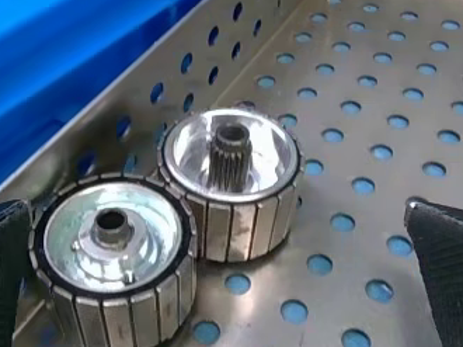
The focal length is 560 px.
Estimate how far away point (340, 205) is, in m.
0.145
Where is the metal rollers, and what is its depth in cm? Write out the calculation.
Pixel: (169, 198)
Edge pixels: (43, 283), (194, 250)
Span in pixels = √((194 - 43)² + (283 - 250)²) = 155 px
Physical span ≈ 3.0 cm
Distance from the camera = focal length · physical span / span in pixels = 560 · 3.0 / 155 = 10.8 cm
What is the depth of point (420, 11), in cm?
20.3
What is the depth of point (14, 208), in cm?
9.8
